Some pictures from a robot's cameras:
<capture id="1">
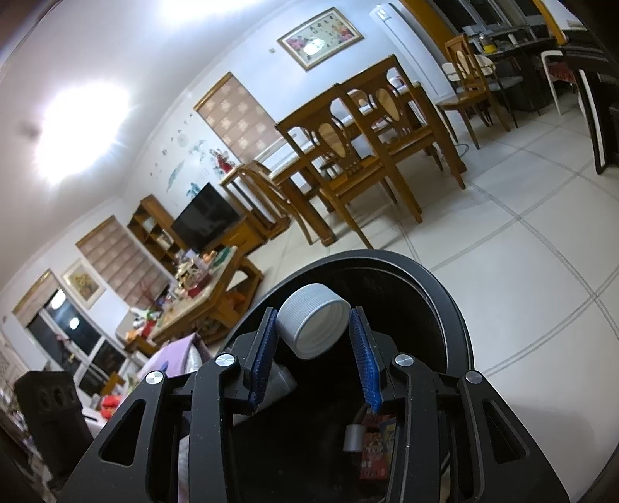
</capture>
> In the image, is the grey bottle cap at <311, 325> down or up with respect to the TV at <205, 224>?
down
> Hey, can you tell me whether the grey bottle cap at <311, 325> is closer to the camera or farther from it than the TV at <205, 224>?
closer
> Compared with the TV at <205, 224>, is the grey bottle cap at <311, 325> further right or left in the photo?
right
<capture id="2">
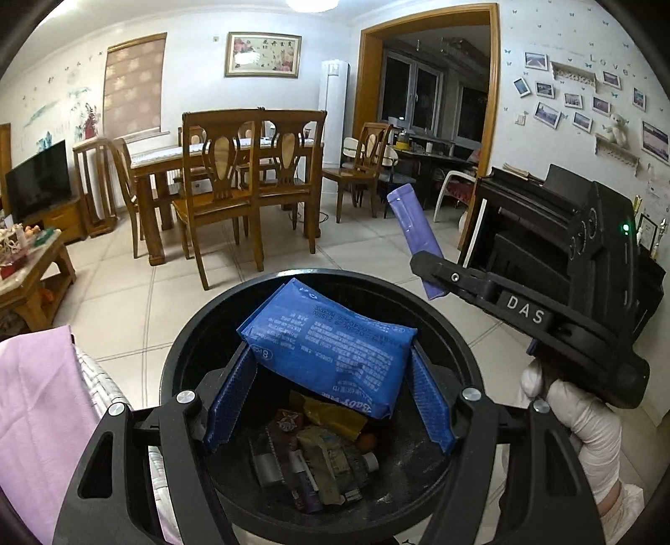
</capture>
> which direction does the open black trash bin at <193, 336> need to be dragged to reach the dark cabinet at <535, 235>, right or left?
right
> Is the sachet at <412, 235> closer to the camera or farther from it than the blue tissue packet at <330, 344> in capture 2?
farther
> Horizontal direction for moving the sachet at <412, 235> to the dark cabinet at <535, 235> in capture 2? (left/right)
right
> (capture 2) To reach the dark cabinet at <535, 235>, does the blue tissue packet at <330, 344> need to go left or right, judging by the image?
right
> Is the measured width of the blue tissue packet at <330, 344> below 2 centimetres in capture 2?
no
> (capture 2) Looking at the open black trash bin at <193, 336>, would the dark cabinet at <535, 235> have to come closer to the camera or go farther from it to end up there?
closer
